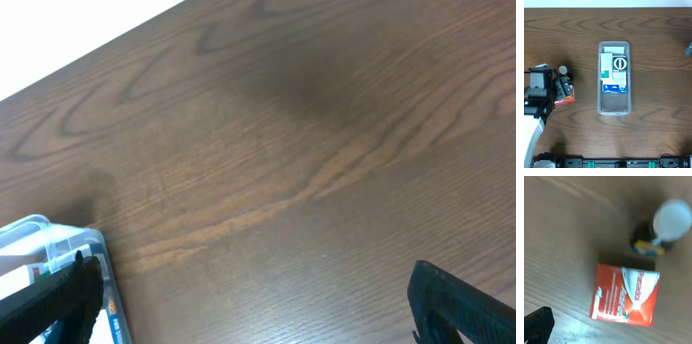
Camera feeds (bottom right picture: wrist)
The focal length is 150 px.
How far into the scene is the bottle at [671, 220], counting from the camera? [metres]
0.130

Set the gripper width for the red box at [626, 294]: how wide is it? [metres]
0.082

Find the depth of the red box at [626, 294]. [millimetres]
195

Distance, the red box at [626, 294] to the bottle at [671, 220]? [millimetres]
108

